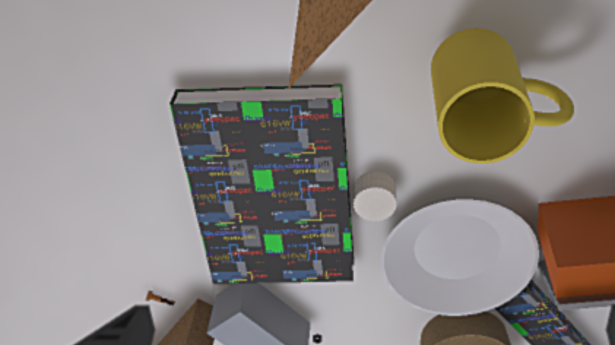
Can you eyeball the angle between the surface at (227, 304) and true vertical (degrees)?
0
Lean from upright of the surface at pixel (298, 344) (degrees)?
1
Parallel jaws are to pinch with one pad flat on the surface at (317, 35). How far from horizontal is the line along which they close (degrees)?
18
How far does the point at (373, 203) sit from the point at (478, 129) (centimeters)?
12.1
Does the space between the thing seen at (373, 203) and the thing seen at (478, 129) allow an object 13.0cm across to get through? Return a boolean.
false
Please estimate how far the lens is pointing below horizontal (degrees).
54
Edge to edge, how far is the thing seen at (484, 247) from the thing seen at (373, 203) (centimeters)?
1.2
